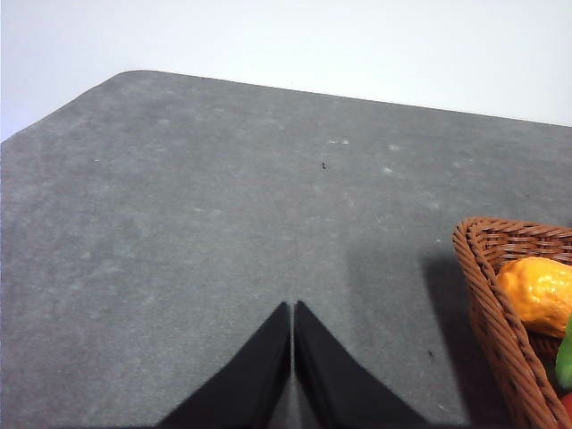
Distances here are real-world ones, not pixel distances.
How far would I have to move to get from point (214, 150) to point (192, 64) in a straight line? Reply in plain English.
Best guess: 29.9 cm.
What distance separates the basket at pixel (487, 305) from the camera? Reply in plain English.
The depth is 22.2 cm.
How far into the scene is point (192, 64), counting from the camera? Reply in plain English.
It's roughly 70.2 cm from the lens.
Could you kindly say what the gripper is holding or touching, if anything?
The gripper doesn't appear to be holding or touching anything.
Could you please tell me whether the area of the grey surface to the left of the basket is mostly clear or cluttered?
mostly clear
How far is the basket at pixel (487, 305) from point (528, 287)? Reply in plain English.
Looks like 4.9 cm.
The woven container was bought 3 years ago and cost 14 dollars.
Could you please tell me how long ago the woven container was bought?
3 years ago
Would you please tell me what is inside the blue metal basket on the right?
The basket is actually brown and woven, and it holds a yellow-orange item along with something green and something red.
